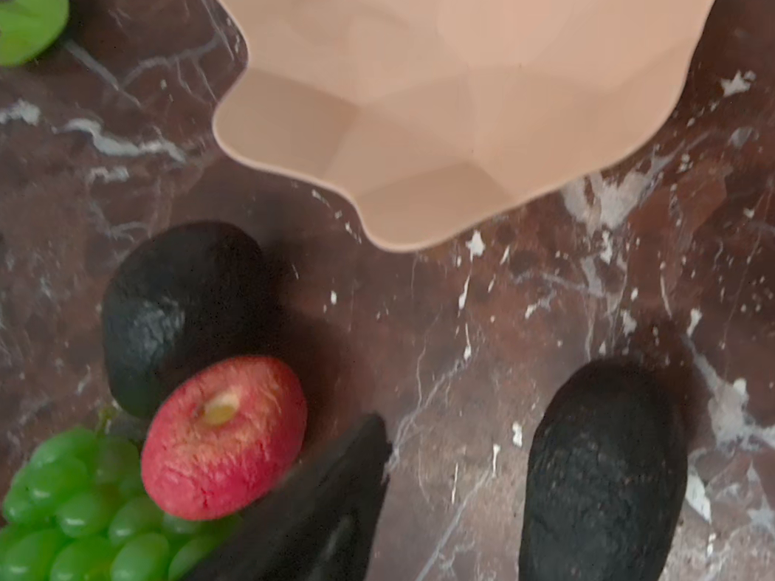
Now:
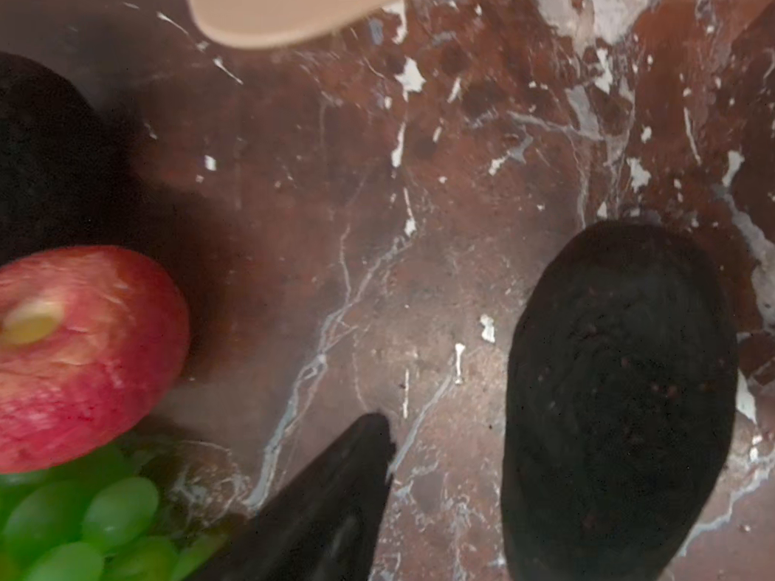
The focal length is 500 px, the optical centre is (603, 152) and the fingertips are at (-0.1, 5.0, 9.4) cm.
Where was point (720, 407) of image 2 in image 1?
[666, 497]
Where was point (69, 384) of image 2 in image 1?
[240, 455]
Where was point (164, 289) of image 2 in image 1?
[297, 390]
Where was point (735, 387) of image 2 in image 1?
[683, 487]
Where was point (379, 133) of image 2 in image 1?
[451, 283]
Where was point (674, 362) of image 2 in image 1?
[634, 461]
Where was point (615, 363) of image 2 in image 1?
[594, 461]
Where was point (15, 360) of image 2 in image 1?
[211, 435]
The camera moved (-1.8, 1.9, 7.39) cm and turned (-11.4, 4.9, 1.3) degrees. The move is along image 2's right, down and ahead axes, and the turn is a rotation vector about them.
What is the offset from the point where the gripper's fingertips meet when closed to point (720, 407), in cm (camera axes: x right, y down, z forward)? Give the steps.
Match in image 1: (666, 497)
Lens distortion: small
Without the rotation = (666, 497) rotated by (11.4, -4.9, -1.3) degrees = (624, 364)
Parallax in x = 624 − 720 = -96 px
Pixels from centre = 624 − 603 = 21 px
Depth = (focal length × move right − pixels from centre × move ahead) ÷ parallax = (500 × (-1.8) − 21 × 7.39) ÷ (-96) = (-900 − 155.19) ÷ (-96) = -1055.19 ÷ (-96) = 11.0 cm
Right of the camera ≈ 2.6 cm
Down from the camera ≈ 5.3 cm
From the fingertips = (right, down, depth) − fingertips = (2.6, 5.3, 11.0) − (-0.1, 5.0, 9.4) = (2.7, 0.3, 1.6) cm
Would closing now pinch that exact spot? maybe
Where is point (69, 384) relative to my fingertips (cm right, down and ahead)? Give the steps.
Match in image 1: (240, 455)
Lens distortion: small
Without the rotation = (240, 455) rotated by (11.4, -4.9, -1.3) degrees = (216, 355)
Parallax in x = 216 − 69 = 147 px
Pixels from centre = 216 − 603 = -387 px
Depth = (focal length × move right − pixels from centre × move ahead) ÷ parallax = (500 × (-1.8) − (-387) × 7.39) ÷ 147 = (-900 − (-2859.93)) ÷ 147 = 1959.93 ÷ 147 = 13.3 cm
Right of the camera ≈ -14.3 cm
Down from the camera ≈ 5.8 cm
From the fingertips = (right, down, depth) − fingertips = (-14.3, 5.8, 13.3) − (-0.1, 5.0, 9.4) = (-14.2, 0.8, 3.9) cm
Would closing now pinch that exact spot? no
